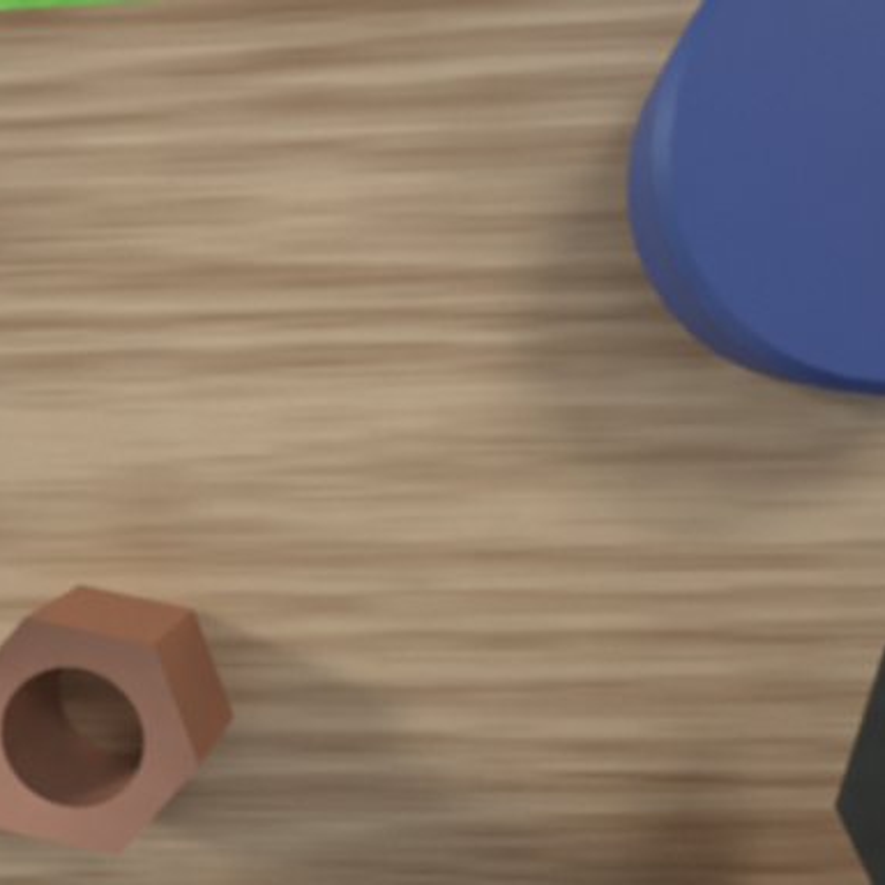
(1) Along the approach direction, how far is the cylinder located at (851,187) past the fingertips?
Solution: about 1.9 centimetres
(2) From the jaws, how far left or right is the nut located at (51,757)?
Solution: 3.6 centimetres to the left
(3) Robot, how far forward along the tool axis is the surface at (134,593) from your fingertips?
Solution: about 2.9 centimetres
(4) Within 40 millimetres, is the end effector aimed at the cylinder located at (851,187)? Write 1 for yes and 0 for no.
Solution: 0
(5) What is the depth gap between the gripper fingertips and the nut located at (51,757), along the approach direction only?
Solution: about 1.6 centimetres
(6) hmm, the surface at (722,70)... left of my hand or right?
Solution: right
